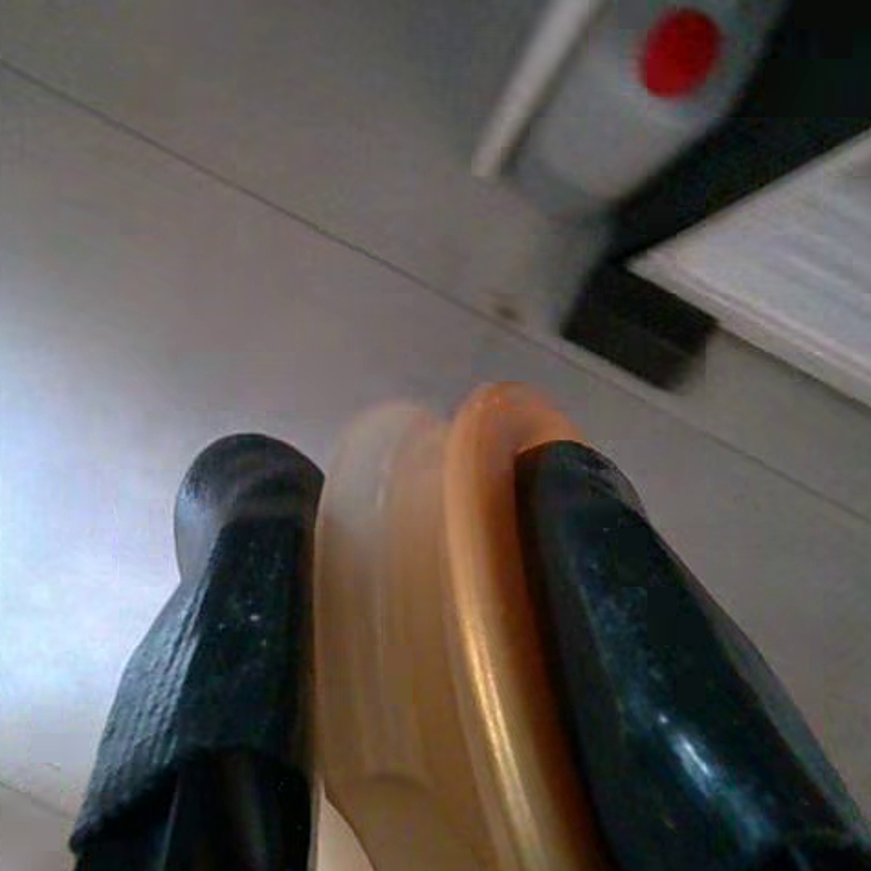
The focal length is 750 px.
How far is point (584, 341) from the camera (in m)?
0.660
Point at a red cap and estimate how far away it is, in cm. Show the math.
Location: (648, 83)
Opposite edges: (646, 38), (711, 71)
Span in the image = sqrt((711 - 646)^2 + (71 - 38)^2) = 73 px
Actual span: about 4.3 cm
Distance from the camera = focal length * actual span / span in the image = 750 * 4.3 / 73 = 44.2 cm
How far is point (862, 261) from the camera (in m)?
0.557
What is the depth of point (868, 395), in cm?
62.7
